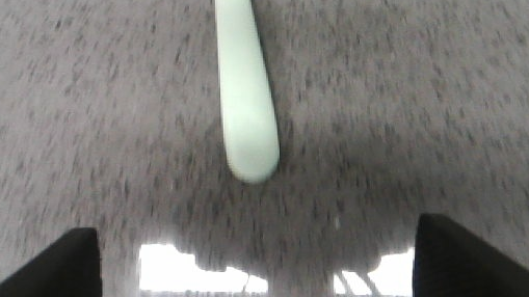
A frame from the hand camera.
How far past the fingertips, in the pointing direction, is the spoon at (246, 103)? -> 9.8 cm
